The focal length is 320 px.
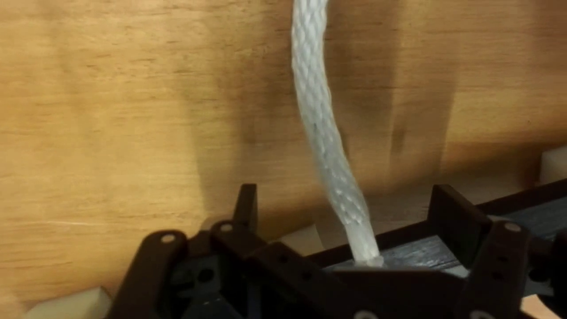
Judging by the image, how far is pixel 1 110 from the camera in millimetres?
184

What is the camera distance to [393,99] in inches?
7.62

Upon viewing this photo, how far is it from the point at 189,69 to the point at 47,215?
14.1 cm

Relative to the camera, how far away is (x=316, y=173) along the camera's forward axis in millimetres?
213

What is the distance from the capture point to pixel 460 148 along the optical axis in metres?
0.210

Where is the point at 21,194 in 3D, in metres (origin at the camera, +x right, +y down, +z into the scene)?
(-0.169, 0.021, 0.208)

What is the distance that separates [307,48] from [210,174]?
101 mm

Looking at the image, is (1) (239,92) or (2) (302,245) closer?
(1) (239,92)

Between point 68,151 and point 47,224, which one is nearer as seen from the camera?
point 68,151

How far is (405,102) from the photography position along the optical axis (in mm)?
195

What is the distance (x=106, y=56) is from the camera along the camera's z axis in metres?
0.175

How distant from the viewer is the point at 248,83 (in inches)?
7.29

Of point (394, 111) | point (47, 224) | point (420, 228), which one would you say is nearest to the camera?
point (420, 228)

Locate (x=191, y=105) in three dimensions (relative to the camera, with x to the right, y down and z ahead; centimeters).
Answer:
(-5.4, -3.3, 18.9)

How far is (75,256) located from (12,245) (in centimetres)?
4.1

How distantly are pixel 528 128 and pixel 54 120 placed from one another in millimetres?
288

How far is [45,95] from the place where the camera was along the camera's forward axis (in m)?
0.182

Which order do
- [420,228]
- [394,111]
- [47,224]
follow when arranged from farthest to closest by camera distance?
[47,224] → [394,111] → [420,228]

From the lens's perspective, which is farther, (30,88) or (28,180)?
(28,180)

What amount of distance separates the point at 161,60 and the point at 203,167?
68mm

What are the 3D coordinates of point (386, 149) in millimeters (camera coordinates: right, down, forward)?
(65, -7, 208)

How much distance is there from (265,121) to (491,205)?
133 millimetres

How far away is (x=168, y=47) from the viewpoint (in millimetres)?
175
